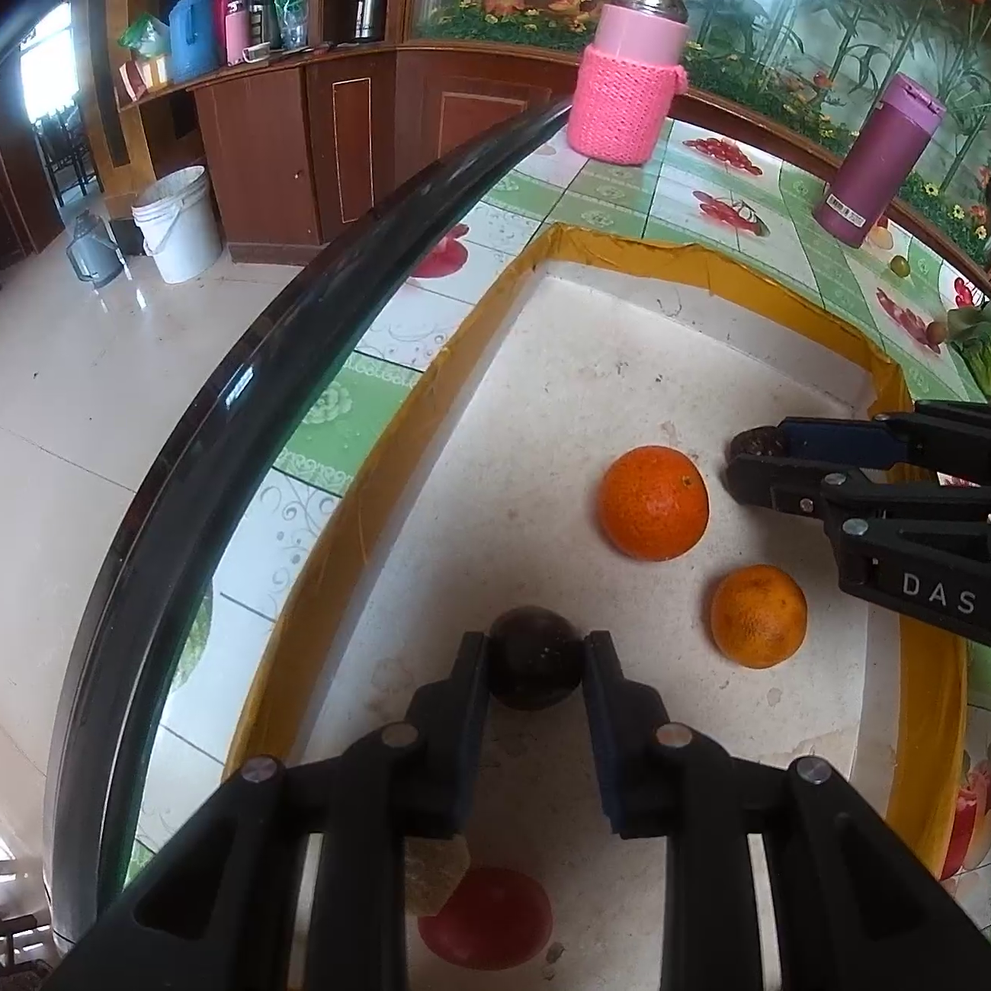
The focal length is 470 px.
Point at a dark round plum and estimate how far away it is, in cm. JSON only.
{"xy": [533, 645], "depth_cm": 11.0}
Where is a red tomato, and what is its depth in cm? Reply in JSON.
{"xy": [495, 920], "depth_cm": 7.8}
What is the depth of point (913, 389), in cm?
23.8
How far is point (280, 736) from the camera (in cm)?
9.2
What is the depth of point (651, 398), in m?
0.179
